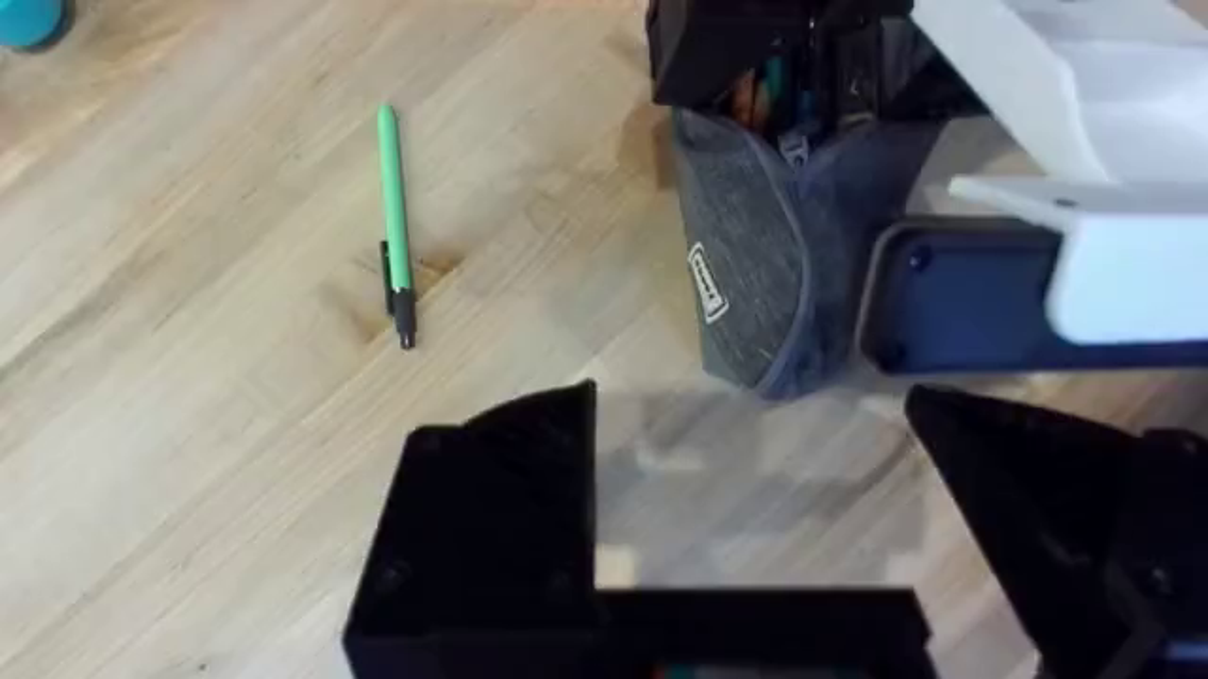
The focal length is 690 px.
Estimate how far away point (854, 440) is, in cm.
36.3
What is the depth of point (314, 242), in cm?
39.9
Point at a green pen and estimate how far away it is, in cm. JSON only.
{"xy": [397, 263], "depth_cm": 38.5}
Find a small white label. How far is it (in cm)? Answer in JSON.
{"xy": [714, 304], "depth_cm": 34.4}
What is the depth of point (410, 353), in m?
0.385
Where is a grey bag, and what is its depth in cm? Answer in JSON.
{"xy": [786, 223], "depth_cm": 29.6}
